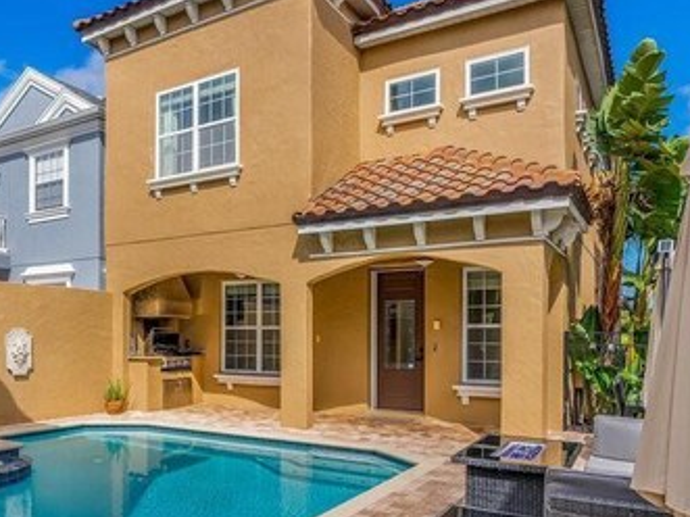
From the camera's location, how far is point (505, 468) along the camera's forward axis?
222 inches

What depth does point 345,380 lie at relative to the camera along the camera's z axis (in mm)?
14461

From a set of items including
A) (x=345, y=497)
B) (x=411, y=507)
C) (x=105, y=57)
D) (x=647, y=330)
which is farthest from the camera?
(x=105, y=57)

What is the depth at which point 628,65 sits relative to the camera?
1132 centimetres

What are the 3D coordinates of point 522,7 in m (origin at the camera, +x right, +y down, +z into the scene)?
(3.21, -4.66, 12.61)

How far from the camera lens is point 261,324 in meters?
15.2

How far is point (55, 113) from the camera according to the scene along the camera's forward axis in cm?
1867

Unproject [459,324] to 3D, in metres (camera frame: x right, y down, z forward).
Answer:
(2.24, 1.33, 13.38)

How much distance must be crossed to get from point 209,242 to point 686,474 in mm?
10985

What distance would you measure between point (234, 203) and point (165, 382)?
492 cm

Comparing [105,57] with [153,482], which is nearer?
[153,482]

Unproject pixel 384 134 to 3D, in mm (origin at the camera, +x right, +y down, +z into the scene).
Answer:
(783, -2667, 14129)

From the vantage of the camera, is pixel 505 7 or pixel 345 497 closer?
pixel 345 497

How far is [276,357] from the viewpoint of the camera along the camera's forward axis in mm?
15122

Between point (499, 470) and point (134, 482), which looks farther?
point (134, 482)

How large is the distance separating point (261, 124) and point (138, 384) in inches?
262

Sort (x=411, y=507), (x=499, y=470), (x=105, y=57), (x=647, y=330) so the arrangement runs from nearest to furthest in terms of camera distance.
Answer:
(x=499, y=470), (x=411, y=507), (x=647, y=330), (x=105, y=57)

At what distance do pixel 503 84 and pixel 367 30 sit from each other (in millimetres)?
3115

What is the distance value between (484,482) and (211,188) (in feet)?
30.6

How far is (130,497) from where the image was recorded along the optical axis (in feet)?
27.5

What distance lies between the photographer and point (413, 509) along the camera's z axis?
7.35 meters

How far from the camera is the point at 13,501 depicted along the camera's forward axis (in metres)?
7.90

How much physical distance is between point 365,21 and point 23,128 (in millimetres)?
11341
